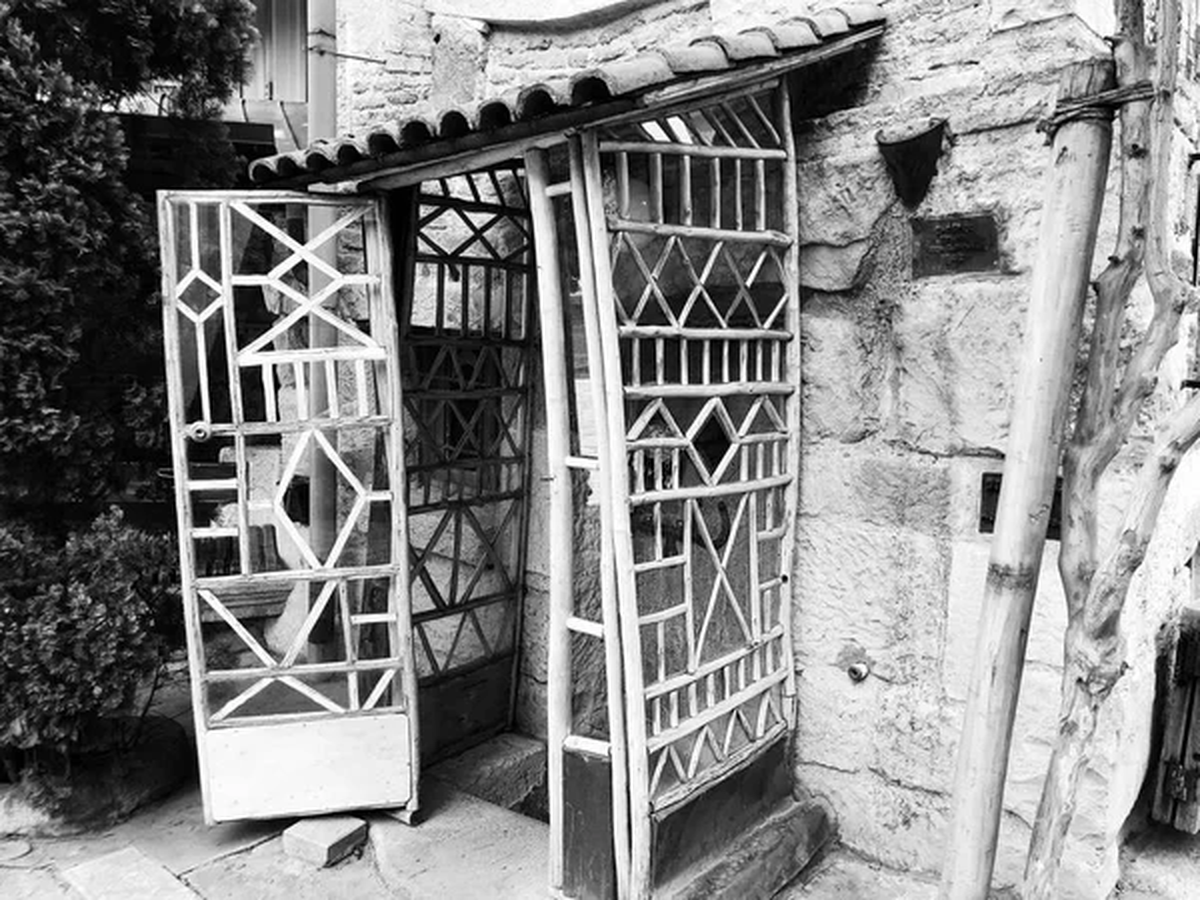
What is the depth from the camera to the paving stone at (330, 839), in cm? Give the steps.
Edge pixels: (281, 843), (368, 836)
True span across the line of sight ≈ 32.0 cm
Span in the image = √((368 − 281)² + (843 − 836)²) = 87 px
Focal length ≈ 900 px
Depth = focal length × true span ÷ span in the image = 900 × 32.0 ÷ 87 = 331.0 cm
